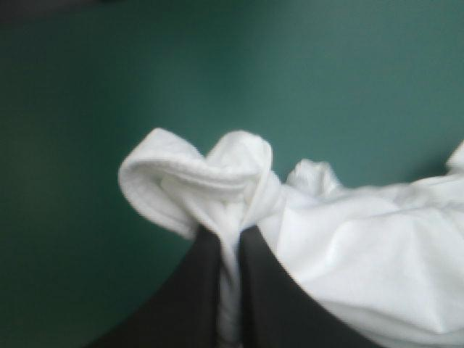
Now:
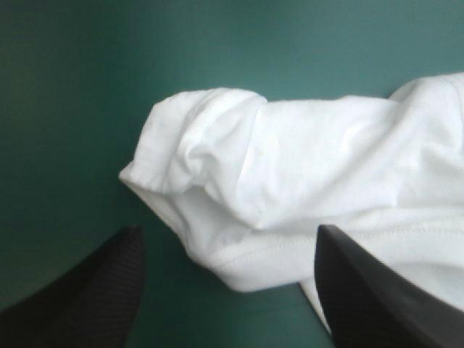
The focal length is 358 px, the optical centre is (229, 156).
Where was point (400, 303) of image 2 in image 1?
on the gripper
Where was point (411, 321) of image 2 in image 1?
on the gripper
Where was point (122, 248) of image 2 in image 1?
on the gripper
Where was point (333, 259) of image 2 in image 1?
on the gripper
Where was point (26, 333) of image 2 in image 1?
on the gripper
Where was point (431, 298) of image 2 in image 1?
on the gripper
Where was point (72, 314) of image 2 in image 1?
on the gripper
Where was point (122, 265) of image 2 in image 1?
on the gripper
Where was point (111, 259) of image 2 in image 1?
on the gripper
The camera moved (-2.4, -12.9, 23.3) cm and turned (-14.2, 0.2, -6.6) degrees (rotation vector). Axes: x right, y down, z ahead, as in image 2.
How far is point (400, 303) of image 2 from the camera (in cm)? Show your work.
Match in image 1: it moves with the camera, so can't triangulate
Depth by eye ≈ 7.3 cm
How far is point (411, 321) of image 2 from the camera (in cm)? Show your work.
Match in image 1: it moves with the camera, so can't triangulate
Depth by eye ≈ 6.7 cm
